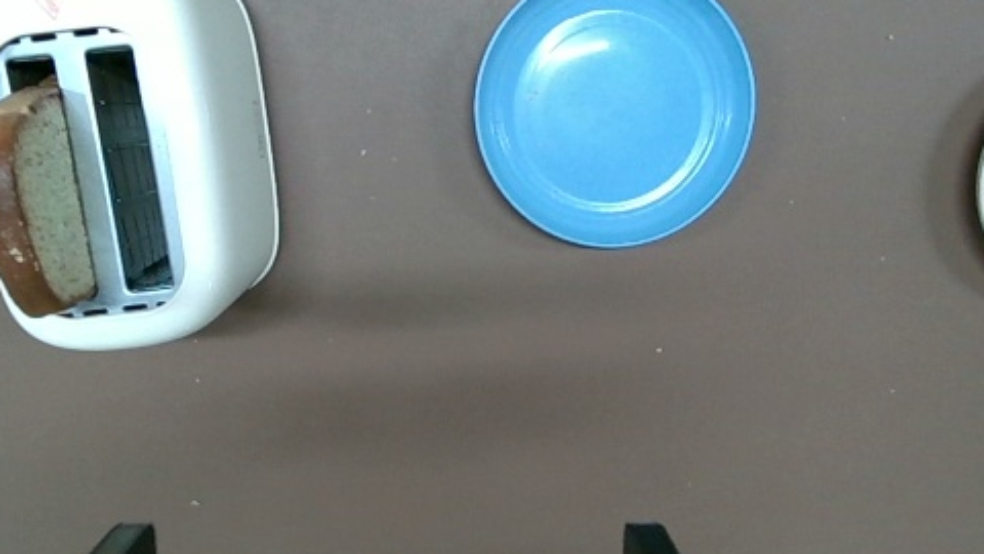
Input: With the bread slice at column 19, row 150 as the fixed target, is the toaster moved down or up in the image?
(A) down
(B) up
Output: (A)
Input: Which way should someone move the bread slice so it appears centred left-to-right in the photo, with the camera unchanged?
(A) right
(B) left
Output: (A)
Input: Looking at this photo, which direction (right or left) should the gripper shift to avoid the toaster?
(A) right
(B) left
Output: (A)
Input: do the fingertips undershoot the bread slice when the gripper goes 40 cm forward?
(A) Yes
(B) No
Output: (B)
